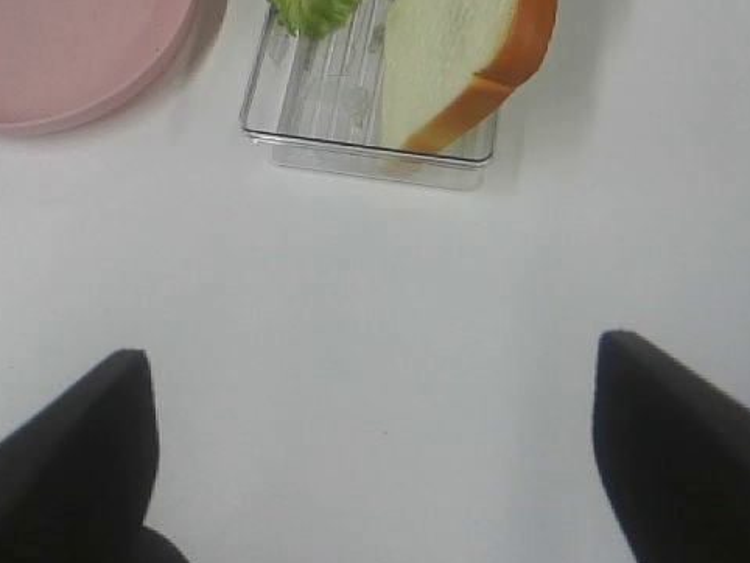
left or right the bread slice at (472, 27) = right
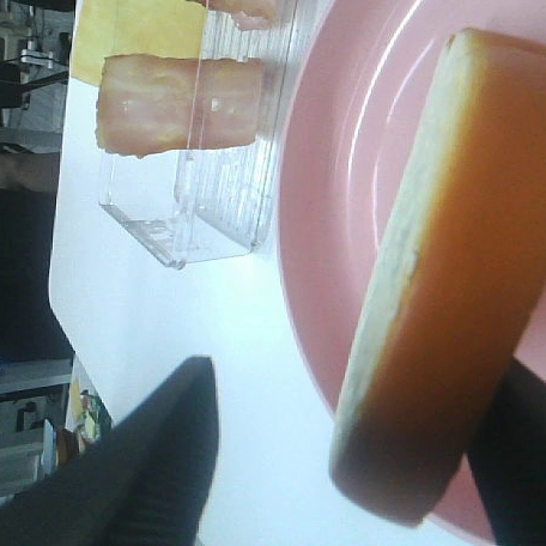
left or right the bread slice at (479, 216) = right
